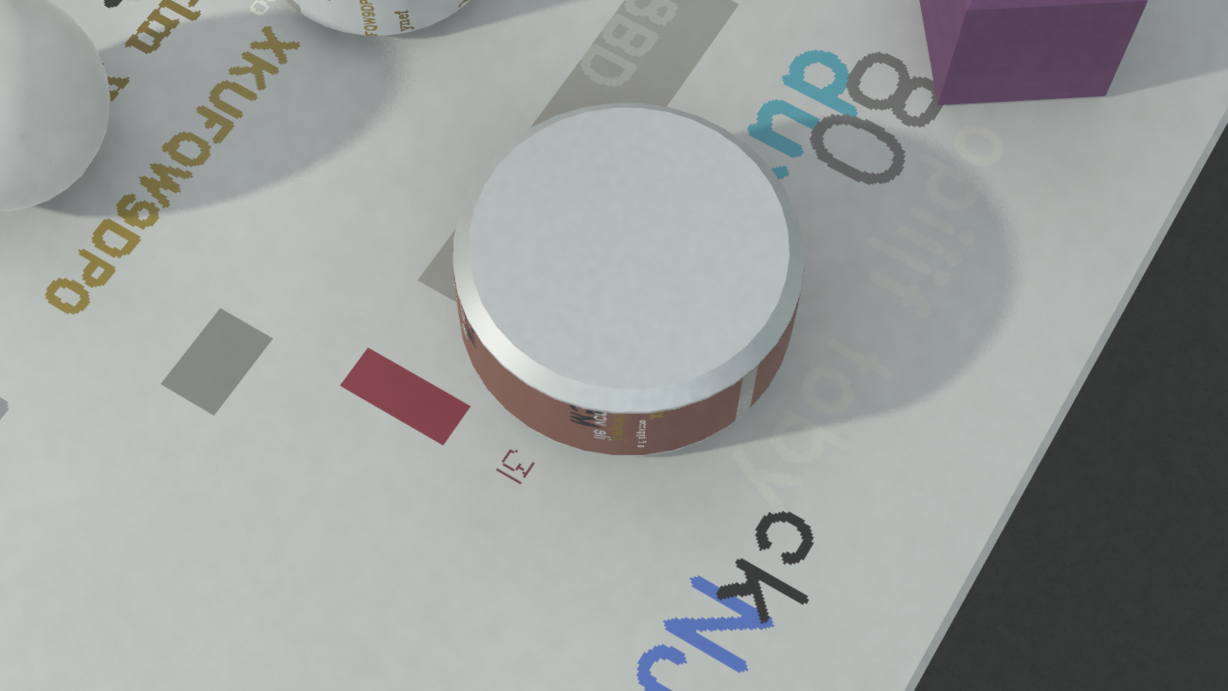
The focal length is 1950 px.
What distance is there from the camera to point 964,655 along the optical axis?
1.179 meters

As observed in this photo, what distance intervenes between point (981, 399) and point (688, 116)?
0.102m

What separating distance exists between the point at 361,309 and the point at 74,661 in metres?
0.111

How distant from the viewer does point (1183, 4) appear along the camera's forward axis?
1.781 feet

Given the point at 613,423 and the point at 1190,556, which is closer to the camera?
the point at 613,423

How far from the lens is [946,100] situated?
52.4 centimetres

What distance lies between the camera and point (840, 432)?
0.485m

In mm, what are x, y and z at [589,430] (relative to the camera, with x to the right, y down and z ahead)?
(-6, 20, 464)

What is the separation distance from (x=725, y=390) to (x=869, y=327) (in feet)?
0.191

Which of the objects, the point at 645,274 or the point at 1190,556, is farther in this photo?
the point at 1190,556

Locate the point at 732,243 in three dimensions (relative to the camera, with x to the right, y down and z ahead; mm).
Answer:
(29, -25, 468)

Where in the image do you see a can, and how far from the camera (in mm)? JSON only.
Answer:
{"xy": [627, 278], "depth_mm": 463}

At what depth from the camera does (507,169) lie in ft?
1.560

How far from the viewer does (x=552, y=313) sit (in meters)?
0.459

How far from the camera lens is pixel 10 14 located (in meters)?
0.470

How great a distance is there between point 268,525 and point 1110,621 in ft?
2.707

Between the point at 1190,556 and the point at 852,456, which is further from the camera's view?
the point at 1190,556

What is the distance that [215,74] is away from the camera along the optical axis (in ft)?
1.730
